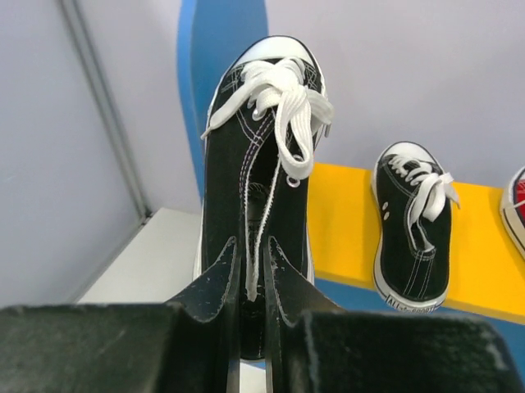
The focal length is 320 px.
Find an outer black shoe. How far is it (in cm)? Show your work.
Location: (414, 192)
Opposite edges: (382, 228), (451, 226)
Apparent size = sqrt((451 - 382)^2 + (228 - 226)^2) = 69 px
True size: about 6.3 cm
Depth = focal length * true size / apparent size = 320 * 6.3 / 69 = 29.2 cm
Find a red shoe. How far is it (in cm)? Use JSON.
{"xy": [513, 201], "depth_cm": 35.8}
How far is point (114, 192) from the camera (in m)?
0.759
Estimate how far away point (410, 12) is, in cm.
43.1
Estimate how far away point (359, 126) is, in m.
0.545
